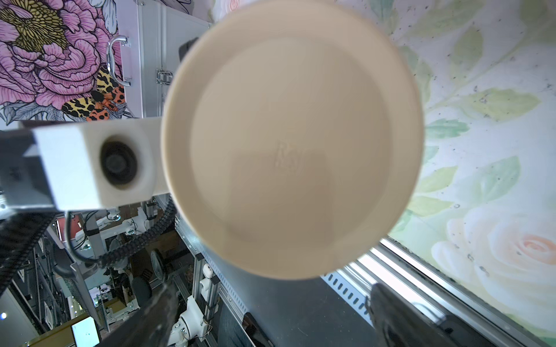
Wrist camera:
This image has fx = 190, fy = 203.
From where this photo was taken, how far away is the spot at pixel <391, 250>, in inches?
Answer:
11.6 in
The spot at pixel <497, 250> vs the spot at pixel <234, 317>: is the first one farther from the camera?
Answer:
nope
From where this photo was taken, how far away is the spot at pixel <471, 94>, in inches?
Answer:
8.1 in
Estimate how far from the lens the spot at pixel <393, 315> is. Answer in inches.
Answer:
3.0 in
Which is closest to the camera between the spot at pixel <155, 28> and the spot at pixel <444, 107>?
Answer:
the spot at pixel <444, 107>
